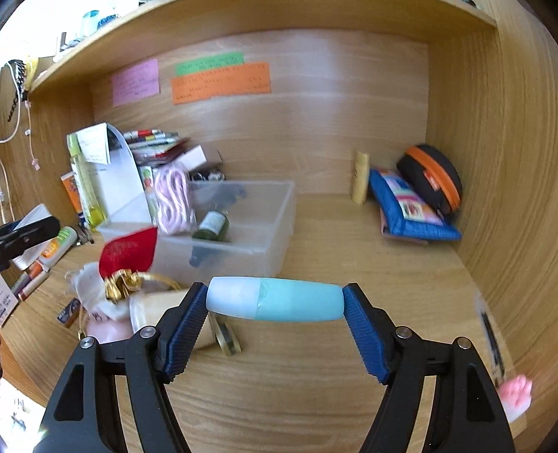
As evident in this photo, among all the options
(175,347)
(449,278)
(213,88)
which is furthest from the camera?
(213,88)

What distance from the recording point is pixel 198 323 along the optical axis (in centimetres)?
9.4

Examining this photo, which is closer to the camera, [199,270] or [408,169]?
[199,270]

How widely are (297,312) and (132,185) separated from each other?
1.312 ft

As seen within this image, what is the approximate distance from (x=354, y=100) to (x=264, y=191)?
247mm

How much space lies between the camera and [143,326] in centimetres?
13.9

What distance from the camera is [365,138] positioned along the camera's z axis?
397 millimetres

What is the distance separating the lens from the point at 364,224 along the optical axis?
0.364 m

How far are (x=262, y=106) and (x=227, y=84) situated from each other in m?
0.084

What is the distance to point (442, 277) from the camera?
24.4cm

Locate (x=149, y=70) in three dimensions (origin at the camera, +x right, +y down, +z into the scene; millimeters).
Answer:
(-278, -341, 344)

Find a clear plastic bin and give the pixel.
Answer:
(248,228)

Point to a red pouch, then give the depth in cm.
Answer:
[129,250], 18.4 cm

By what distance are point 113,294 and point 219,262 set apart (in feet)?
0.362

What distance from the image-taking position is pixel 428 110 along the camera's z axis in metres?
0.335

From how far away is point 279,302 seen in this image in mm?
106

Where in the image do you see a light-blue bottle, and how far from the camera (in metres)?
(276, 304), 0.105 metres

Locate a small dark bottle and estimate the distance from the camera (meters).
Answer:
(214, 225), 0.293 meters

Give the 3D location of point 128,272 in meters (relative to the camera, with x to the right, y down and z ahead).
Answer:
(-0.133, 0.041, 0.166)

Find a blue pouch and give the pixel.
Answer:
(406,210)

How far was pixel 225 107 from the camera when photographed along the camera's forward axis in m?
0.393

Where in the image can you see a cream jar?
(157, 311)

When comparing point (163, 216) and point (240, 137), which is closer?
point (163, 216)
